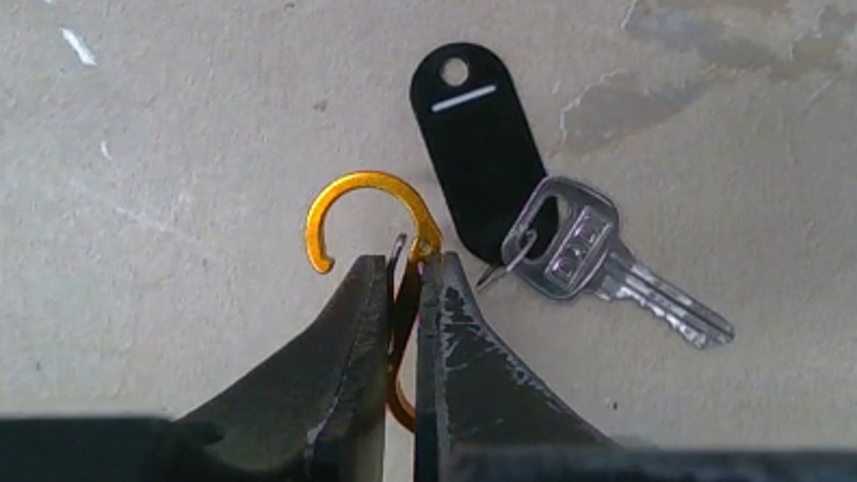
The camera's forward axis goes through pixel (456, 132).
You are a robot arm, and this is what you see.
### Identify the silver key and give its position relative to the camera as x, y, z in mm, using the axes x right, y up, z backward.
(28, -26, -178)

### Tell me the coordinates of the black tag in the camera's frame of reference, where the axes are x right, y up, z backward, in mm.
(3, 6, -180)

